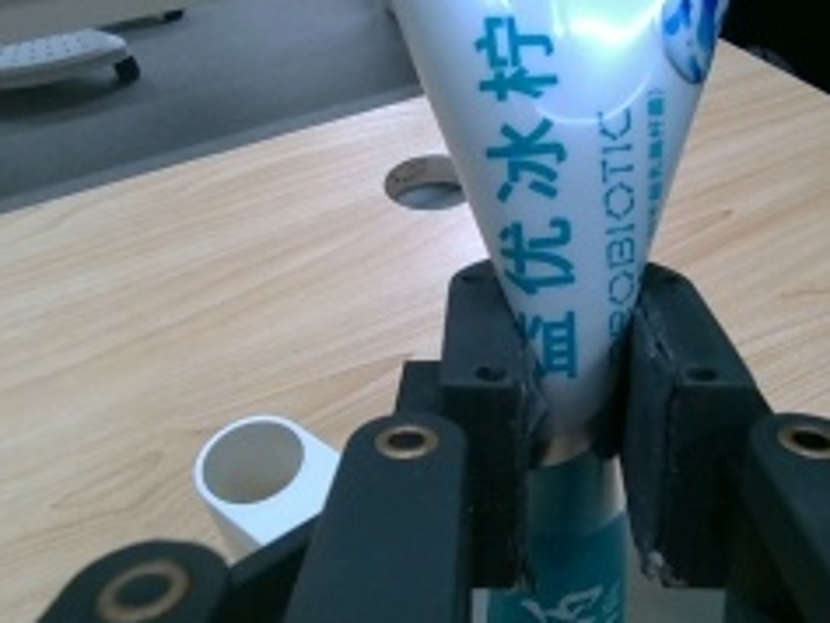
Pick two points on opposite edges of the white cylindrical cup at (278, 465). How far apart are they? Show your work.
Real span ≈ 2.3 cm
Edges: (207, 509), (318, 442)
Span in pixels = √((318 − 207)² + (509 − 442)²) = 130 px
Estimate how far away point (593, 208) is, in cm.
8.0
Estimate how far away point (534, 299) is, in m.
0.086
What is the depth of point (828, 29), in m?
1.260
